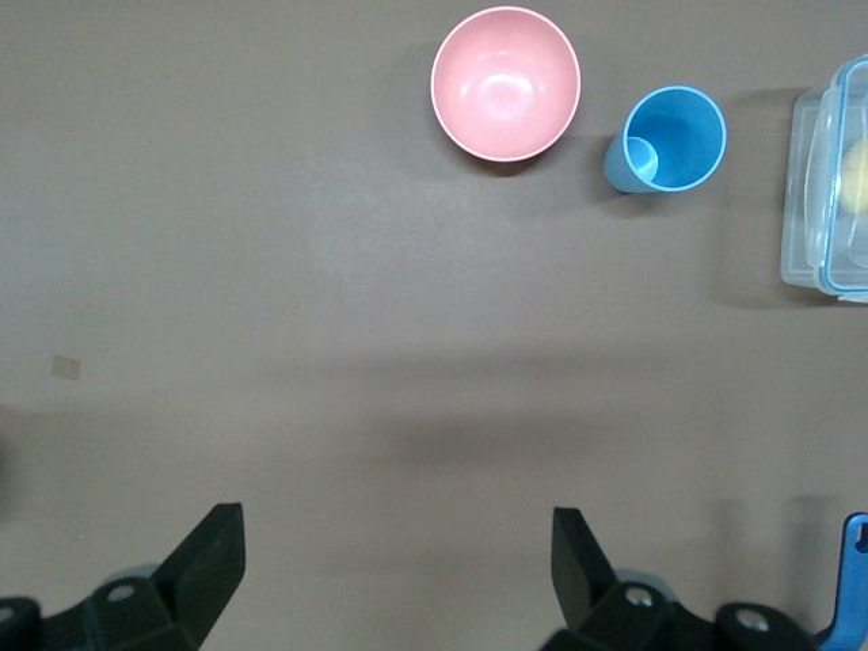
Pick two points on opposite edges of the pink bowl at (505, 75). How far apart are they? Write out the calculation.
Real size ~ 13.6 cm
Opposite edges: (431, 84), (579, 84)
Size in the image = 579 - 431 = 148 px
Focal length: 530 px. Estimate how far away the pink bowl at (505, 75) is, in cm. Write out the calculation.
Distance from the camera = focal length * real size / size in the image = 530 * 13.6 / 148 = 48.7 cm
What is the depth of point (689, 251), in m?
0.536
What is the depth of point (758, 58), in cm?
51.3
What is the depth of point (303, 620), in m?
0.594
